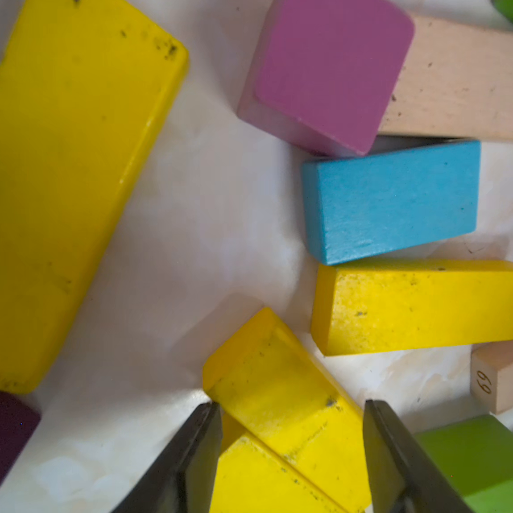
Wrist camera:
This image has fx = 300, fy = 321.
Q1. If I want the fingers aimed exactly at the longer yellow bar at pixel column 91, row 72, how do I shift them without going forward in inches?
A1. Left by 1.7 in; up by 3.6 in.

Q2. What distance along the pointing axis separates the jaws from the short yellow block at pixel column 388, row 304 in inches?
A2. 0.9 in.

Q3. am i left of the short yellow block at pixel column 388, row 304
(yes/no)
A3. Yes.

Q4. Need depth of the longer yellow bar at pixel column 91, row 72 from the camera. (in inches)
A4. 2.5 in.

Q5. Going by the picture from the wrist, should the gripper shift up or shift down to point at the short yellow block at pixel column 388, row 304?
A5. Up.

